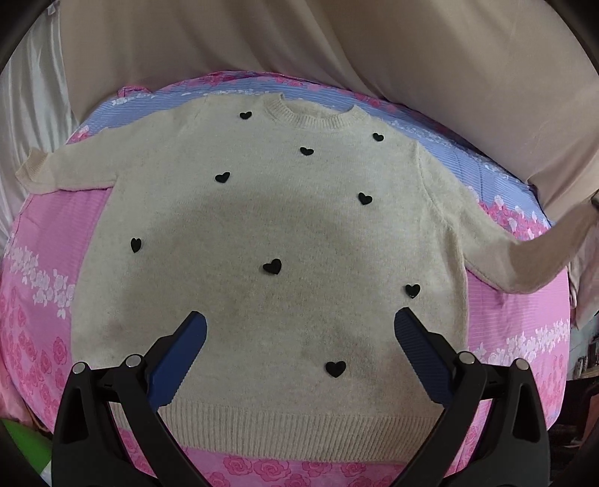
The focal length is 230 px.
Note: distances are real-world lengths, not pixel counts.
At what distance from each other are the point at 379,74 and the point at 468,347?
51.7 centimetres

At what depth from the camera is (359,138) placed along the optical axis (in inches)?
13.54

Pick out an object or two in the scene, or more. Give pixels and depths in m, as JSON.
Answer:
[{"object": "cream knit sweater", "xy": [284, 224], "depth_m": 0.263}]

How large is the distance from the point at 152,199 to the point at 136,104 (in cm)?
32.9

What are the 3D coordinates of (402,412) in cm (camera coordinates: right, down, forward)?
(11.4, 18.8, 18.8)

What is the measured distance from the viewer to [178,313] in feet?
0.668

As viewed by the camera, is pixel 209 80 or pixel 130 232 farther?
pixel 209 80

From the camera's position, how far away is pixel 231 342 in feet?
0.665

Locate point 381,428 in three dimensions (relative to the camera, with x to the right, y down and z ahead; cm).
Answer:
(8.8, 20.0, 17.8)

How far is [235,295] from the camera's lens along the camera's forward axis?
223 mm

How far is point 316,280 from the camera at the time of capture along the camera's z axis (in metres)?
0.242

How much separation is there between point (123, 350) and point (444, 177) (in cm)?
53.3

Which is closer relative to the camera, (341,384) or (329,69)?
(341,384)

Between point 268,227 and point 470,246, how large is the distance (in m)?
0.305

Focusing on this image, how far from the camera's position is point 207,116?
0.325 m

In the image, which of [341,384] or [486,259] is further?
[486,259]

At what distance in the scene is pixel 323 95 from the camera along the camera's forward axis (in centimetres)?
43.5

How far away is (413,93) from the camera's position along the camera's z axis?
1.201 feet
